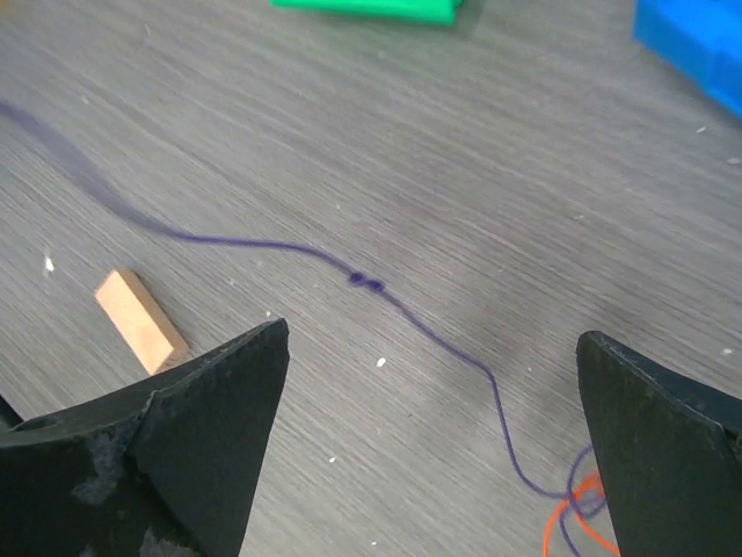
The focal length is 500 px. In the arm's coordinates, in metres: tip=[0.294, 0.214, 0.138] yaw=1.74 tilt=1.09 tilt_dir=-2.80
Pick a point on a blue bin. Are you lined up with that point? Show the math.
Blue bin: pixel (735, 43)
Spot straight below the gripper: (502, 352)
Offset right in the picture ≈ 0.104 m
Offset up in the picture ≈ 0.116 m
Picture right, in the arm's axes = (cos(yaw), sin(yaw)) = (cos(1.74), sin(1.74)) = (-0.168, 0.986)
Picture up, in the arm's axes = (-sin(yaw), cos(yaw)) = (-0.986, -0.168)
Move = offset right × picture right + offset up × picture up = 0.104 × (-0.168, 0.986) + 0.116 × (-0.986, -0.168) = (-0.132, 0.083) m
New position = tip + move = (0.294, 0.214) + (-0.132, 0.083) = (0.162, 0.297) m
Length of the move = √((-0.132)² + 0.083²) = 0.156 m
Lined up (within 0.02 m)? 0.156 ≥ 0.02, so no
